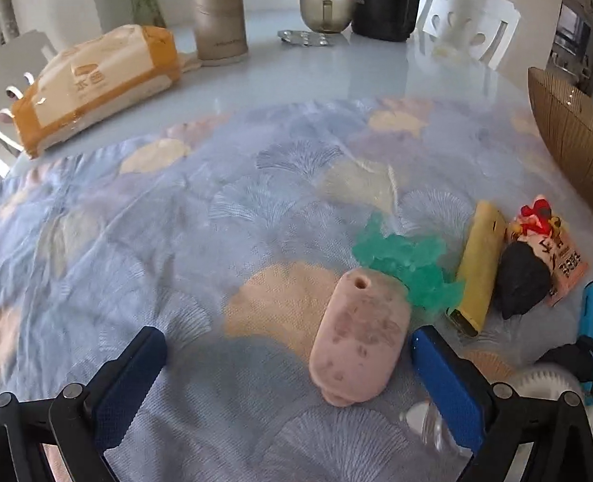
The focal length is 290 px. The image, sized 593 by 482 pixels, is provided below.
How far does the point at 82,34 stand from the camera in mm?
431

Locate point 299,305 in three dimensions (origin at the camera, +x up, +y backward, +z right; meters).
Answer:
(-0.028, -0.124, 0.002)

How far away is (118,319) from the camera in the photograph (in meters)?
0.12

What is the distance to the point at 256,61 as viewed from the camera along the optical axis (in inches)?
12.71

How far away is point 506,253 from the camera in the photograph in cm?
11.5

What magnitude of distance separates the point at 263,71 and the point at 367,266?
0.921 feet

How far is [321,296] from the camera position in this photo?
0.13 metres

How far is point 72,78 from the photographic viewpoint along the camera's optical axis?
0.642 feet

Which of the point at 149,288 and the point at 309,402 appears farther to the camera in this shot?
the point at 149,288

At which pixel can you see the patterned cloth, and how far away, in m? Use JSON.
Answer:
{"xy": [147, 236], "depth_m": 0.145}

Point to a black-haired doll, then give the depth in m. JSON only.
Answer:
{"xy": [526, 279], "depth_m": 0.103}

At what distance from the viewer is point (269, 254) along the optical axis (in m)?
0.14

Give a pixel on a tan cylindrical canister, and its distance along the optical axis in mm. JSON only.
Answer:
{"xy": [216, 0], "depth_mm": 255}

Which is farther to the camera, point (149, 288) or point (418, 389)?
point (149, 288)

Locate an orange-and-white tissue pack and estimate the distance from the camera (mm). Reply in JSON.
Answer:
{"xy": [95, 85], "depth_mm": 213}

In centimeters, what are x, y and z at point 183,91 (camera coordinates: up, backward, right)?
(16.4, -27.0, -12.1)

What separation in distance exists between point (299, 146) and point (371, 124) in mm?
66

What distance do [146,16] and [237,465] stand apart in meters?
0.93

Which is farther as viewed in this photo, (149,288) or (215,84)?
(215,84)

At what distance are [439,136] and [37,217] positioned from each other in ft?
1.07

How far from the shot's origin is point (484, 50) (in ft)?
1.60

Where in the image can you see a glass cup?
[327,9]
